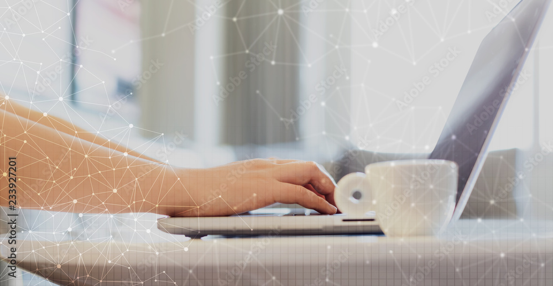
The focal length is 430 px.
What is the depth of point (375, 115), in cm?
38.1
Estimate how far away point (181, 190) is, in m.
0.38
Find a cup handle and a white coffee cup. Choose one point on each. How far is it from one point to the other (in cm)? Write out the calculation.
Cup handle: at (354, 195), depth ~ 37.6 cm
White coffee cup: at (402, 196), depth ~ 36.2 cm
Offset in the image plane ~ 3.8 cm
Depth offset = 37.6 - 36.2 = 1.4 cm
Total distance = sqrt(offset in the image plane**2 + depth offset**2) = sqrt(3.8**2 + 1.4**2) = 4.0 cm
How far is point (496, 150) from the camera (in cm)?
37.7
